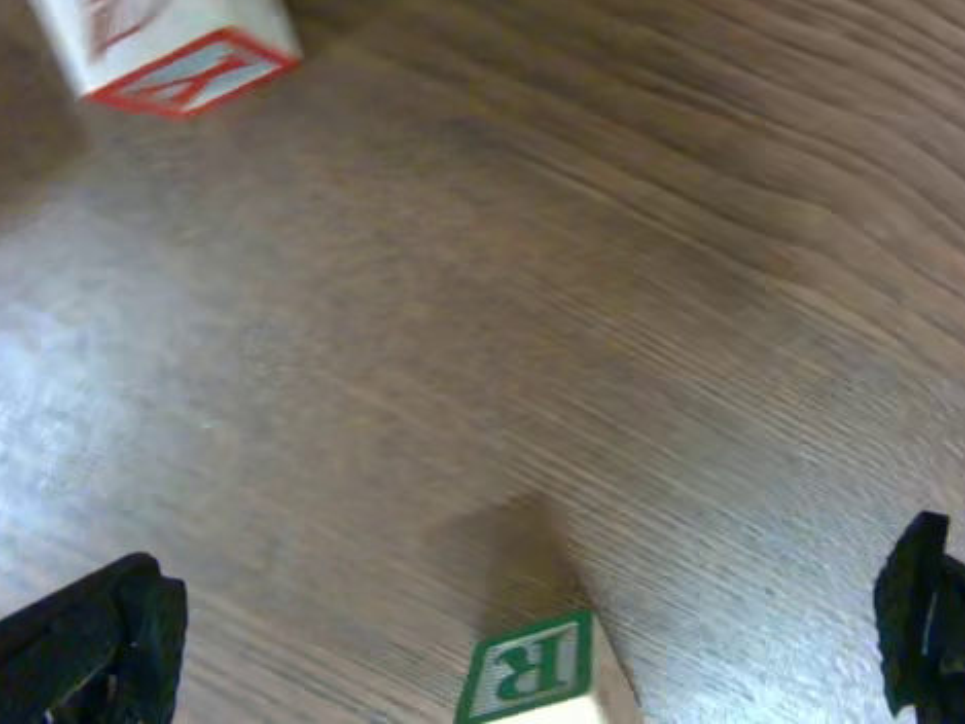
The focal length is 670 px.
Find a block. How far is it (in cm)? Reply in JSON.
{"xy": [546, 679], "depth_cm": 13.6}
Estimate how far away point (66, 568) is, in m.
0.174
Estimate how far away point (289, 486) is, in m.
0.159
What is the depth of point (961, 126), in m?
0.122
